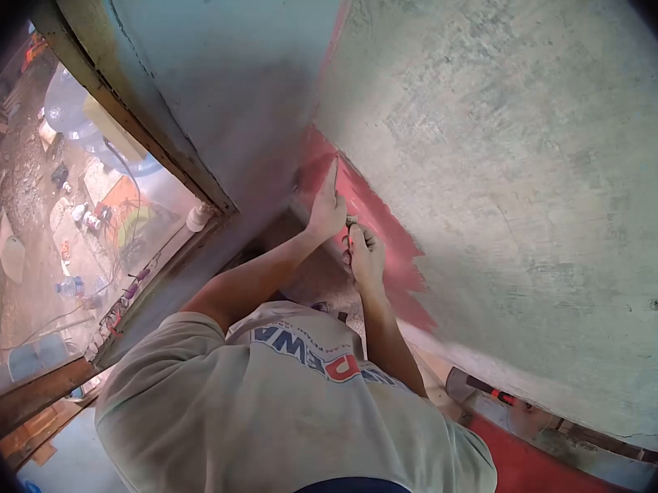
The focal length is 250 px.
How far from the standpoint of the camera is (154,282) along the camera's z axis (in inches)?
25.50

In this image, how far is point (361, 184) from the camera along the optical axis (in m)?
0.565

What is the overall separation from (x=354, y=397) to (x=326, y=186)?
0.375 metres

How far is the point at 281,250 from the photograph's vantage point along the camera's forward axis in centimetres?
43.5

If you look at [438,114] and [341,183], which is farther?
[341,183]

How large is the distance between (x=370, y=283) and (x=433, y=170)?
0.226 metres

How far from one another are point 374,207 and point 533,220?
38.8 cm

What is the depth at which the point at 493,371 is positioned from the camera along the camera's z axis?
2.068 feet

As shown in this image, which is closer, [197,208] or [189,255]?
[197,208]

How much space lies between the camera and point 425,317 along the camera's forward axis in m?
0.849

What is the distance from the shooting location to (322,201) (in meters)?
0.478

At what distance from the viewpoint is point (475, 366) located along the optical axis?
74.4 centimetres

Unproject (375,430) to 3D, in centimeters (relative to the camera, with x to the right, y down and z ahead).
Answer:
(4.2, 16.9, 18.4)

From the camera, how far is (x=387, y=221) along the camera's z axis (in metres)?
0.594

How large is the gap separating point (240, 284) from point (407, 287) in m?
0.566

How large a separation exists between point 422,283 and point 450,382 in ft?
4.106

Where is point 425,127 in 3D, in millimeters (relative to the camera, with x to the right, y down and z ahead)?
(130, -163, 298)

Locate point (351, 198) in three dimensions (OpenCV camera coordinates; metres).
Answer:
(0.058, -0.125, 0.657)

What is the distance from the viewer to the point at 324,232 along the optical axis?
0.471 m

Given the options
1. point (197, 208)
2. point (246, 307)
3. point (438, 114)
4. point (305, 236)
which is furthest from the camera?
point (197, 208)

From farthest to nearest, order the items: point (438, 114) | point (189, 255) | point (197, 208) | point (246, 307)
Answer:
1. point (189, 255)
2. point (197, 208)
3. point (246, 307)
4. point (438, 114)

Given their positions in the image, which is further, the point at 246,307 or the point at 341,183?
the point at 341,183

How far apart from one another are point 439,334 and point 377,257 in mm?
599
